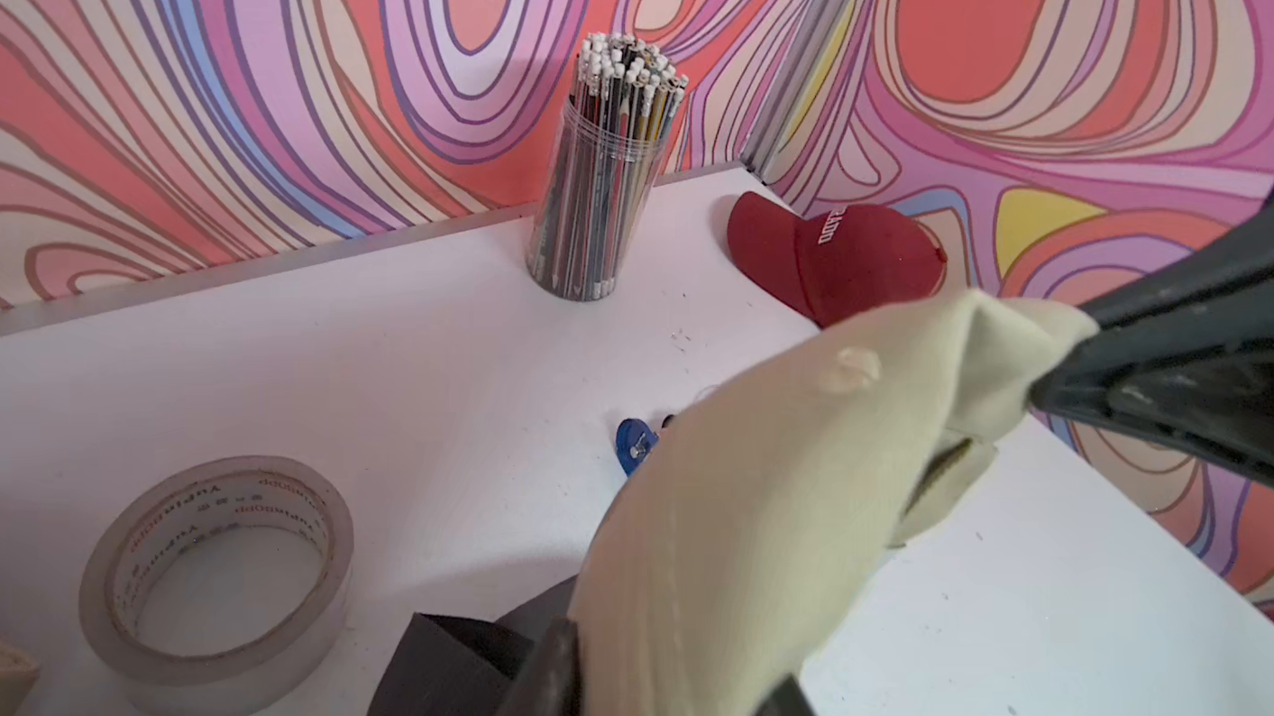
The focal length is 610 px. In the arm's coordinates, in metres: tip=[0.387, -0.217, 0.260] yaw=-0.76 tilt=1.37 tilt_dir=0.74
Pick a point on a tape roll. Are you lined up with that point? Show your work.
Tape roll: at (241, 492)
Spot straight below the gripper: below the image
Error right in the image ≈ -0.138 m
Error up in the image ≈ 0.134 m
Image right, in the arm's axes = (cos(yaw), sin(yaw)) = (cos(-0.76), sin(-0.76)) = (0.725, -0.689)
Image up, in the arm's axes = (-sin(yaw), cos(yaw)) = (0.689, 0.725)
Move = error right × image right + error up × image up = -0.138 × (0.725, -0.689) + 0.134 × (0.689, 0.725) = (-0.008, 0.192) m
New position = tip + move = (0.387, -0.217) + (-0.008, 0.192) = (0.379, -0.025) m
Distance to move = √((-0.008)² + 0.192²) = 0.192 m
Lined up (within 0.02 m)? 0.192 ≥ 0.02, so no
